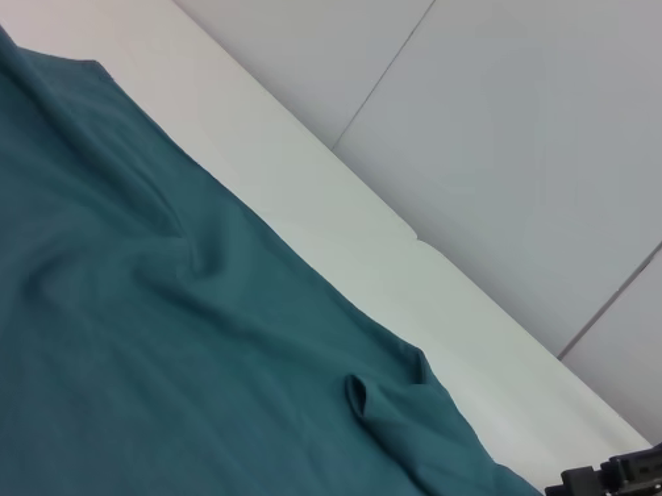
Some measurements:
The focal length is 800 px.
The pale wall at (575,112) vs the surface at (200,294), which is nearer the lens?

the surface at (200,294)

